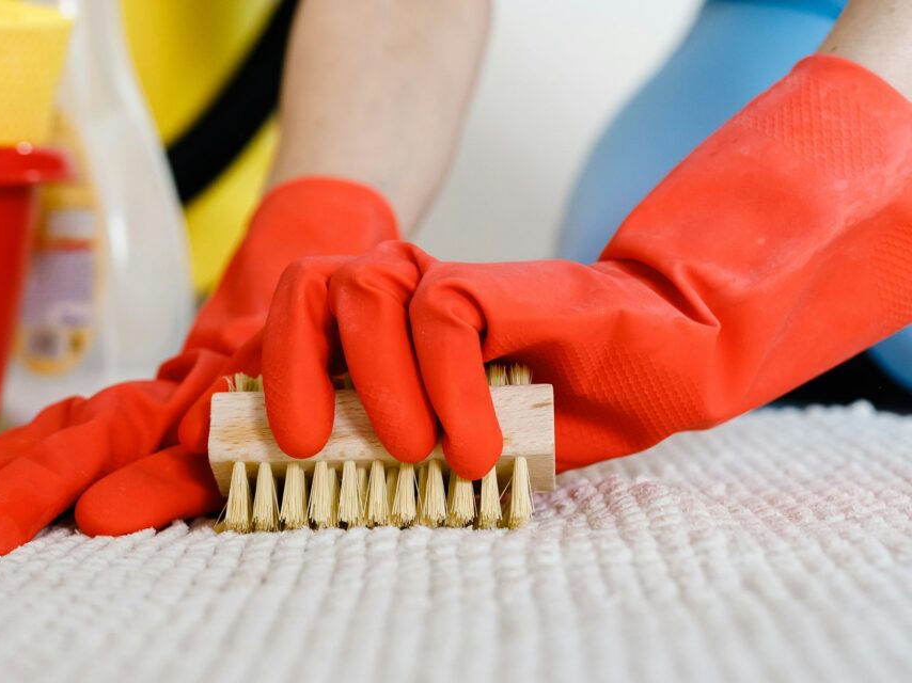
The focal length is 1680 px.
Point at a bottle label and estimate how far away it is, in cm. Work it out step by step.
Pixel: (61, 270)
Edges: (50, 372), (75, 128)
Size in the image = sqrt((75 - 50)^2 + (372 - 128)^2) = 245 px
Actual size: about 12.2 cm
Depth = focal length * actual size / size in the image = 1680 * 12.2 / 245 = 83.7 cm
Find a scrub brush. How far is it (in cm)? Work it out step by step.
Pixel: (373, 469)
Edges: (216, 472), (553, 459)
Size in the image = sqrt((553 - 216)^2 + (472 - 459)^2) = 337 px
Actual size: about 9.2 cm
Depth = focal length * actual size / size in the image = 1680 * 9.2 / 337 = 45.9 cm
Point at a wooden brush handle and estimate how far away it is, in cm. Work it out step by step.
Pixel: (363, 444)
Edges: (209, 441), (553, 430)
Size in the image = sqrt((553 - 209)^2 + (441 - 430)^2) = 344 px
Actual size: about 9.3 cm
Depth = focal length * actual size / size in the image = 1680 * 9.3 / 344 = 45.4 cm
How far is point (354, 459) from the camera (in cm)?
45.1
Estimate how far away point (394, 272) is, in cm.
44.1
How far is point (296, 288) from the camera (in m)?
0.44
